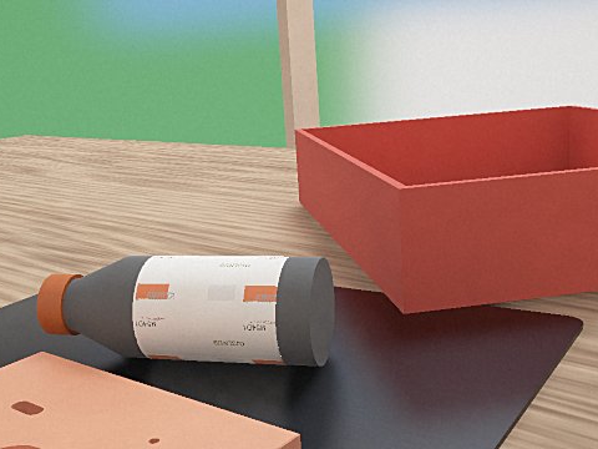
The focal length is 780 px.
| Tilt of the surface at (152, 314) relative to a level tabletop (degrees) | 79 |
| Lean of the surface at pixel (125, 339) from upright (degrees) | 20 |
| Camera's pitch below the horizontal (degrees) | 13 |
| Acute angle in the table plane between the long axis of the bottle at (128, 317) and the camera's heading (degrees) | 75 |
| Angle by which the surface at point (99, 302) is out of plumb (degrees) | 21 |
